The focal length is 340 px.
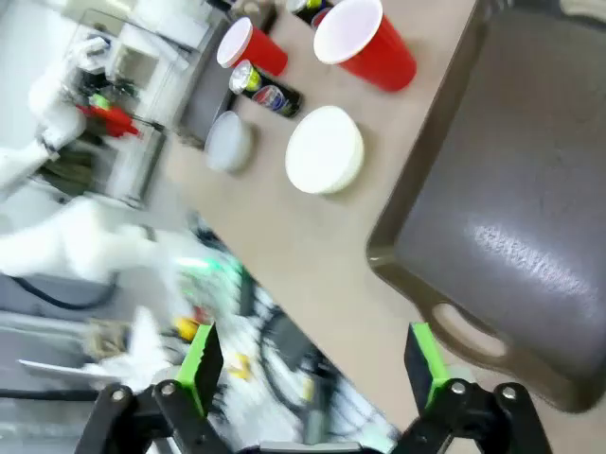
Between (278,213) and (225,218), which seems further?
(225,218)

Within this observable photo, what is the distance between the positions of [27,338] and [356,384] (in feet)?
17.596

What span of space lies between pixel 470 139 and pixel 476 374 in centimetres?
23.6

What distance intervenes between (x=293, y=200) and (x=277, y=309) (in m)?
0.272

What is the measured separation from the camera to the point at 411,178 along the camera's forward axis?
35.3 centimetres

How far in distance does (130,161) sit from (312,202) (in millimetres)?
4029

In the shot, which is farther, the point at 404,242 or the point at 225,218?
the point at 225,218

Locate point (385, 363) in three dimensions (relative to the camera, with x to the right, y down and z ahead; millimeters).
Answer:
(86, 143, 356)

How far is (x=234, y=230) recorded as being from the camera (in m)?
0.620

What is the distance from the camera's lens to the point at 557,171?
25.2cm

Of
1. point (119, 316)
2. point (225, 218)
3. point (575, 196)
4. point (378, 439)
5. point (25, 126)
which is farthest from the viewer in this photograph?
point (119, 316)

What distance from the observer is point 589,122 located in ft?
0.752

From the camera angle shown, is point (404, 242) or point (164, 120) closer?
point (404, 242)

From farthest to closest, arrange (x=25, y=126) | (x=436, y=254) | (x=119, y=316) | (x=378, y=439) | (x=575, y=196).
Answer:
(x=119, y=316)
(x=25, y=126)
(x=378, y=439)
(x=436, y=254)
(x=575, y=196)

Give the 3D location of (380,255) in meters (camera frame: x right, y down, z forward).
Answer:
(0.079, 0.023, 0.368)

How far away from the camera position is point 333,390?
575 millimetres

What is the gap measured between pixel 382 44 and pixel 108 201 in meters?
4.338

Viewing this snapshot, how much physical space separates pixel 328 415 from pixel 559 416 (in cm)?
44.5

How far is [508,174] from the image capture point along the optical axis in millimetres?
288

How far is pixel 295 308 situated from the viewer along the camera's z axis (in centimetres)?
47.4

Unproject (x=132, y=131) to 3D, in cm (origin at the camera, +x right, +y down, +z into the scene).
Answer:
(-198.2, -116.1, 341.6)

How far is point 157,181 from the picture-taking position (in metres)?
3.811

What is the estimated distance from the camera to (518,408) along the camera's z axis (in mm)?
77
